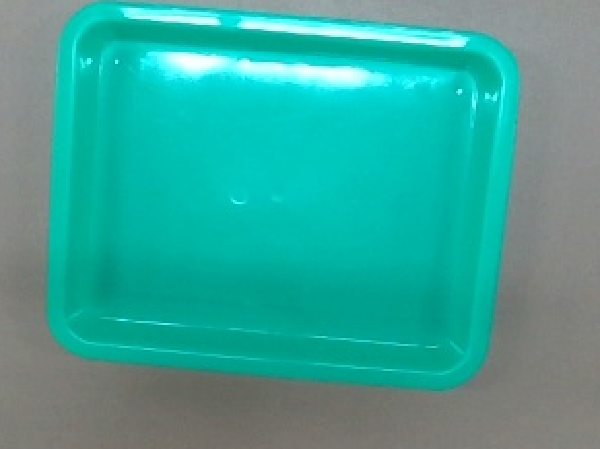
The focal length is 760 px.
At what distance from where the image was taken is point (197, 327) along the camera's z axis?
0.586 m

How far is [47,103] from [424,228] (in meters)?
0.302

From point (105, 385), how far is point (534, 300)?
0.344 metres

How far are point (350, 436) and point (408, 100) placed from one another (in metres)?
0.267

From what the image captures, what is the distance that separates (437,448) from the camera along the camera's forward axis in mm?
604

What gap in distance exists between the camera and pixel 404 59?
55.8 centimetres

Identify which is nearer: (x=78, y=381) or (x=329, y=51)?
(x=329, y=51)

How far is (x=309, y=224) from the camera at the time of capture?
58.0cm

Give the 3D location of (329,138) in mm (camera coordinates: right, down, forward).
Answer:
(22, -65, 572)

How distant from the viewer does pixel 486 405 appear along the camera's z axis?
1.970ft

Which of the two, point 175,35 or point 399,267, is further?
point 399,267

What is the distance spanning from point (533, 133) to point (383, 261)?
14.9 centimetres

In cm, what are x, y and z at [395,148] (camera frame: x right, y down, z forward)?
(7.2, -5.7, 57.4)

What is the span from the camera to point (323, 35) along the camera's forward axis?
1.754 feet

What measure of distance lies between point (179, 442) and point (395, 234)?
0.238 m

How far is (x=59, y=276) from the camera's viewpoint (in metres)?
0.551

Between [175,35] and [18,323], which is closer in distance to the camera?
[175,35]

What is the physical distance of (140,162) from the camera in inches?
22.51

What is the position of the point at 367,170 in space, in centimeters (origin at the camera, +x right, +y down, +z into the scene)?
(5.1, -4.1, 57.5)

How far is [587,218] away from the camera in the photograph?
1.913 ft

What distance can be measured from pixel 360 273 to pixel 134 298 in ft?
0.580
